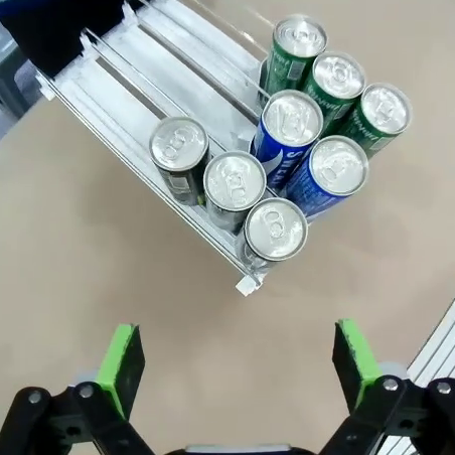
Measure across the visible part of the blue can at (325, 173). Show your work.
Actual span ~ 4.6 cm
Edges: (307, 157), (348, 195)
Span in the image = sqrt((348 - 307)**2 + (195 - 157)**2) = 56 px
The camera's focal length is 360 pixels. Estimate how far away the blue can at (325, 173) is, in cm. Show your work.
Depth = focal length * actual span / span in the image = 360 * 4.6 / 56 = 29.6 cm
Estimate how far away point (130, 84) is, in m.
0.435
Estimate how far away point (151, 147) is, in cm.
29.7
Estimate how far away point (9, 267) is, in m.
0.386
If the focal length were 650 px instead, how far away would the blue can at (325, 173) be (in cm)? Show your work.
Depth = focal length * actual span / span in the image = 650 * 4.6 / 56 = 53.4 cm
